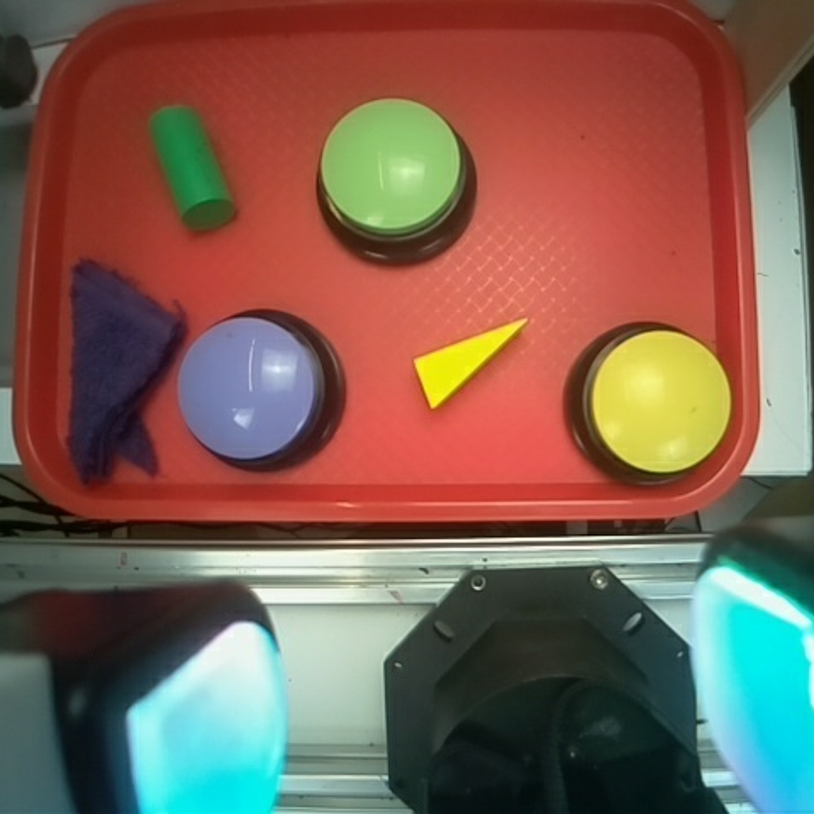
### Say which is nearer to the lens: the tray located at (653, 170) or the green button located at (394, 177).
The green button, by the look of it.

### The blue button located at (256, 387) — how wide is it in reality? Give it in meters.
I'd say 0.070 meters.

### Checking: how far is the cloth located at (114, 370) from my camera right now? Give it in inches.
Close to 11.1 inches.

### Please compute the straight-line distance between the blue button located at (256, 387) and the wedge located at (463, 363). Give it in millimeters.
96 millimeters or so.

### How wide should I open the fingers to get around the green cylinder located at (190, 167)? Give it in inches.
Around 1.1 inches across.

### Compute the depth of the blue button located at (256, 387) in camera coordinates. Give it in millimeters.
Looks like 256 millimeters.

